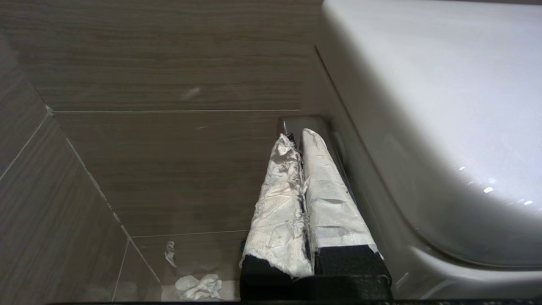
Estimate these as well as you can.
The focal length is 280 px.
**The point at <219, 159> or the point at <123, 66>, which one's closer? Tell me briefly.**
Closer: the point at <123, 66>

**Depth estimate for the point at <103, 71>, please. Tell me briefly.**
Looks like 30.1 centimetres.

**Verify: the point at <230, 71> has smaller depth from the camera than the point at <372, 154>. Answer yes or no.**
No

